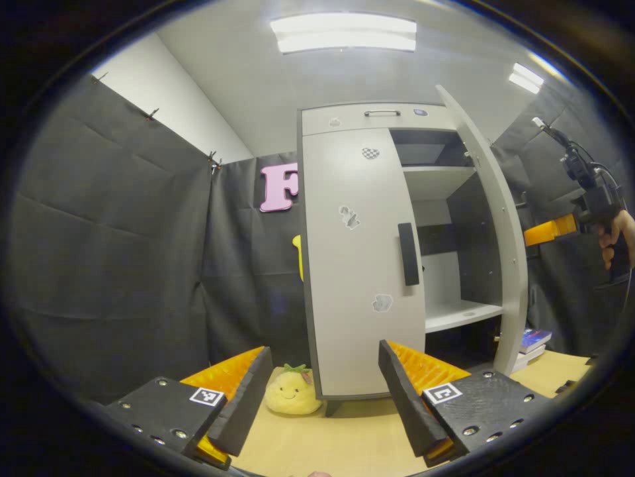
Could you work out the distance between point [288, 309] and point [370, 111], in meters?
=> That's roughly 1.039 meters.
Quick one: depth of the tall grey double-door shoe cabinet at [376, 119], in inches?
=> It's roughly 21.2 inches from the lens.
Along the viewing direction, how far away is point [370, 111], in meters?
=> I'd say 0.540 meters.
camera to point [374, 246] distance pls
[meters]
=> About 0.452 meters from the camera.
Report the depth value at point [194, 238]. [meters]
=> 1.024 meters or so.
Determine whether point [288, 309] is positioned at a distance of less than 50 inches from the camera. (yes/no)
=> Yes.
